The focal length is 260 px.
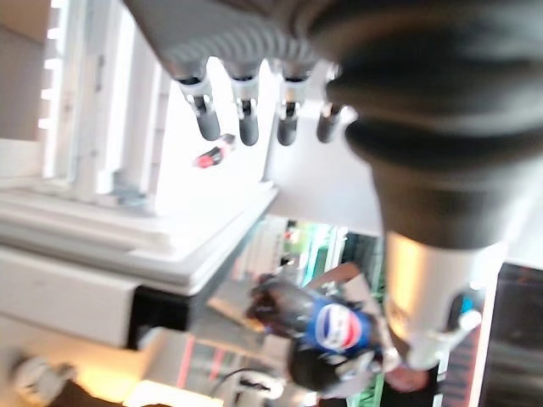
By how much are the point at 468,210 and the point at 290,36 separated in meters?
0.064

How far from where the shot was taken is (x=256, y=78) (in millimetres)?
148

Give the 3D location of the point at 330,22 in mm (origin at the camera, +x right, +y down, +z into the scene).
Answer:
(11, -40, 54)

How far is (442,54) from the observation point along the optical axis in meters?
0.047

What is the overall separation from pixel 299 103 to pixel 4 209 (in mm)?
280

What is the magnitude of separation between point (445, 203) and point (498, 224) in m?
0.017

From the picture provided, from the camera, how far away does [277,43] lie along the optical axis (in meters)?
0.078

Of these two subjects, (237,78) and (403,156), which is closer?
(403,156)

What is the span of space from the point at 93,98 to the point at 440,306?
0.317 m

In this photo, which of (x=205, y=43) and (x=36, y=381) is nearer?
(x=205, y=43)

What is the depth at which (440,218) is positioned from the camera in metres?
0.073

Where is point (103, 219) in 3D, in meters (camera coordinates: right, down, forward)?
(-0.159, 0.000, 0.244)

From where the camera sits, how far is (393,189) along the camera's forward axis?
74 millimetres

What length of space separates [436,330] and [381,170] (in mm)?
88

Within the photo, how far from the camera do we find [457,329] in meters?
0.112

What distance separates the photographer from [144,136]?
263mm

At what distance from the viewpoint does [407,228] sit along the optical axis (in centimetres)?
8.3

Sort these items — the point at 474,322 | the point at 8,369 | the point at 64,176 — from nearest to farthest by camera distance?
1. the point at 474,322
2. the point at 64,176
3. the point at 8,369

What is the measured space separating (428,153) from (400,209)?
22 millimetres

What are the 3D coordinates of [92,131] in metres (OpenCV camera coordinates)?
(-0.178, -0.084, 0.257)

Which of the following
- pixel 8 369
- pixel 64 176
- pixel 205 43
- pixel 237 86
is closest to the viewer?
pixel 205 43

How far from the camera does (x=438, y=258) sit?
0.085 m

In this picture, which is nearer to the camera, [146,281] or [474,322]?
[474,322]
